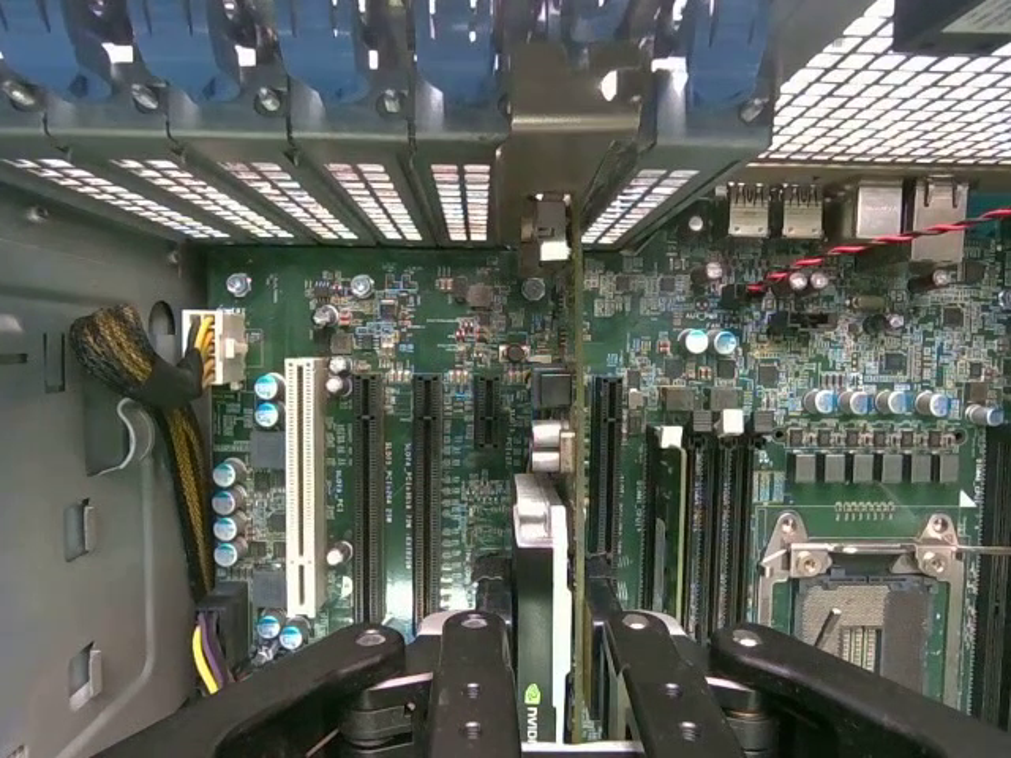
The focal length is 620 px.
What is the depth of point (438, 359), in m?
0.214
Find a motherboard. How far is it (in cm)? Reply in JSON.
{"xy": [784, 435], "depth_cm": 21.9}
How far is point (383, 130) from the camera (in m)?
0.105
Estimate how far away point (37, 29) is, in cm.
8.9
